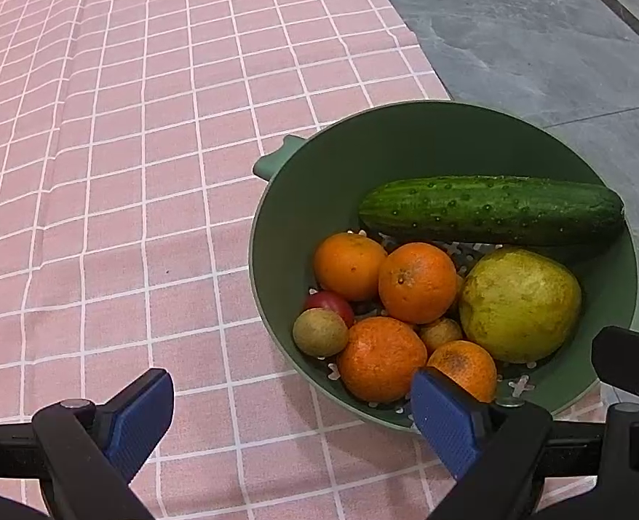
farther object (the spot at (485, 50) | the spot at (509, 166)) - The spot at (485, 50)
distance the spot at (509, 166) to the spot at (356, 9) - 0.276 m
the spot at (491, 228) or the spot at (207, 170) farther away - The spot at (207, 170)
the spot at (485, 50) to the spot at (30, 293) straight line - 1.039 m
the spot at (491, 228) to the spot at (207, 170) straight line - 0.211 m
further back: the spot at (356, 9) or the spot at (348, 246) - The spot at (356, 9)
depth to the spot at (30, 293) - 0.344 m
